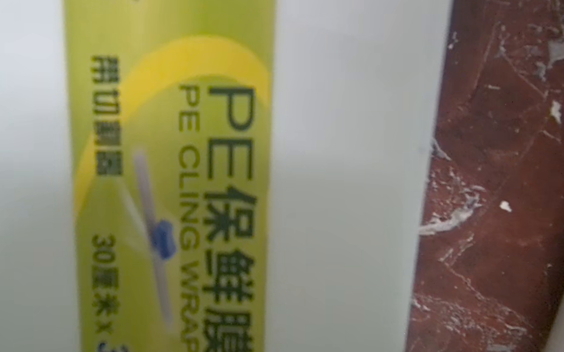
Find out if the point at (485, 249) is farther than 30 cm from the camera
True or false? false
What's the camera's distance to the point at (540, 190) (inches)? about 7.8 in
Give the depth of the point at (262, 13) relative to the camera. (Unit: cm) about 6.1 cm
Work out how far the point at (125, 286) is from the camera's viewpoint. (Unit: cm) about 6.6 cm
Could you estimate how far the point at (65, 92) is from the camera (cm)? about 5.7 cm
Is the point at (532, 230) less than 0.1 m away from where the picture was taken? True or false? false
